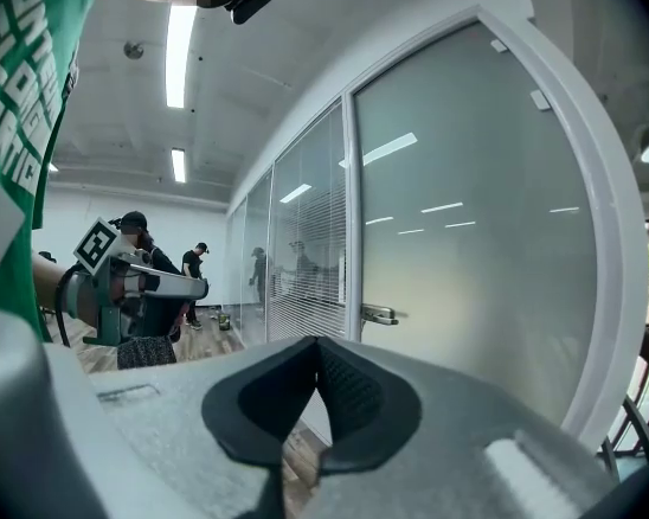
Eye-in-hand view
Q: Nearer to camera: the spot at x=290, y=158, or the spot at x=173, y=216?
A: the spot at x=290, y=158
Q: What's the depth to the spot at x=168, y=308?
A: ~0.20 metres
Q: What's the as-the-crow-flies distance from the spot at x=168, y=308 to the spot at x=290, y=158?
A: ~1.63 metres
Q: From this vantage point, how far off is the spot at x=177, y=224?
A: ~3.68 metres
